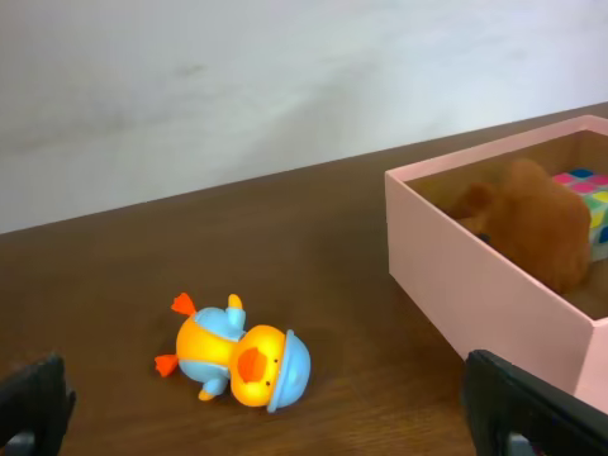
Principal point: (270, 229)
position of the orange-and-blue duck wrt camera, x right, y up, z backward, units mm?
Answer: (-9, -86, -269)
To reach the brown plush toy, what x, y, z offset in mm should be added to the fingertip position? Axes are the camera's: x right, y up, z backward.
Answer: (183, 44, -196)
